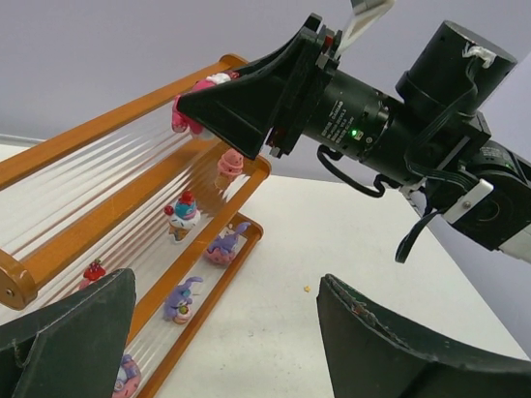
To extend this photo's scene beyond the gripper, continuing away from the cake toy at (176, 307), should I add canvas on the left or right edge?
right

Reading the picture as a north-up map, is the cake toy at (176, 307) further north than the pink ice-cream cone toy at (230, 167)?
no

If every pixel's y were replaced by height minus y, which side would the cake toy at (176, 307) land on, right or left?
left

